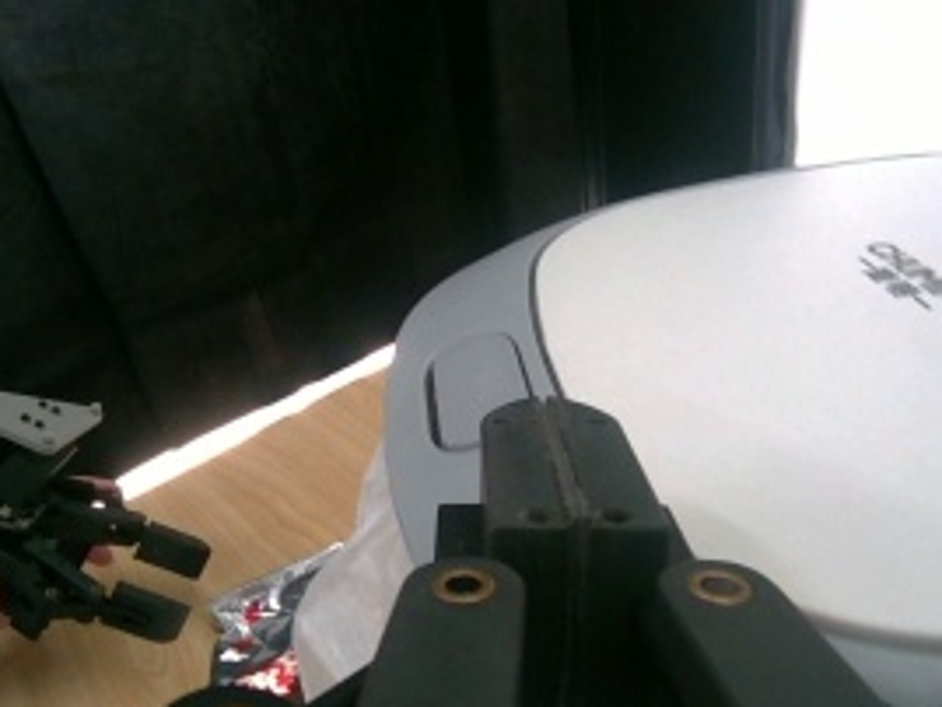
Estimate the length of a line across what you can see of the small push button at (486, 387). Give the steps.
Real size ~ 2.1 cm
Edge pixels: (428, 407), (521, 376)
Apparent size = sqrt((521 - 428)**2 + (407 - 376)**2) = 98 px
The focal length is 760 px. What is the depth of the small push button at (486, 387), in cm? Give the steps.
Depth = focal length * real size / apparent size = 760 * 2.1 / 98 = 16.3 cm
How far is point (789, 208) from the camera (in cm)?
20.1
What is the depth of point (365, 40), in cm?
134.2
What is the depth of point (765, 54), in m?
1.450
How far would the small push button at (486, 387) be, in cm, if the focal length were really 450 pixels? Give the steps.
Depth = focal length * real size / apparent size = 450 * 2.1 / 98 = 9.6 cm
